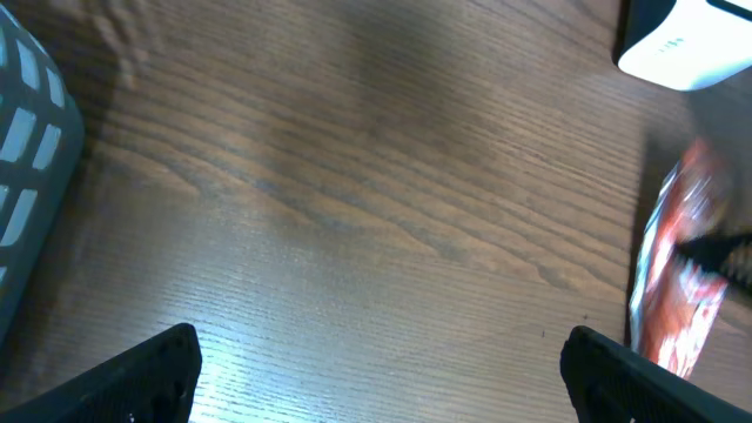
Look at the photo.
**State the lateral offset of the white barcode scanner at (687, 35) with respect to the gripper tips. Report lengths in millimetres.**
220 mm to the right.

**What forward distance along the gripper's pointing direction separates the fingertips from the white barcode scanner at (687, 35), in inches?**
Around 8.9 in.

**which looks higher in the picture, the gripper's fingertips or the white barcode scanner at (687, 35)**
The white barcode scanner at (687, 35).

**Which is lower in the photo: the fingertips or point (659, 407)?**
Point (659, 407).

